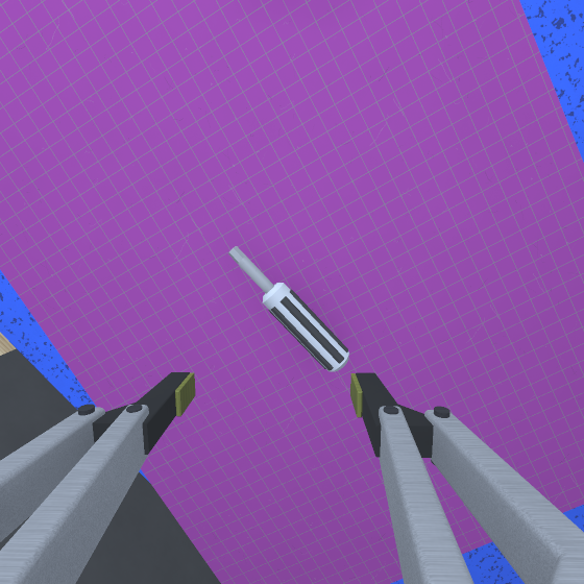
- Along the viewing direction, how far away is the screwdriver @ (296, 317)? Tell me briefly.
- Its depth is about 24.5 centimetres.
- camera to the point at (398, 321) distance pls
Tell me briefly.
- I'd say 26.6 centimetres.
- What's the depth to the point at (394, 222)? Tell me briefly.
- That's 25.2 centimetres.
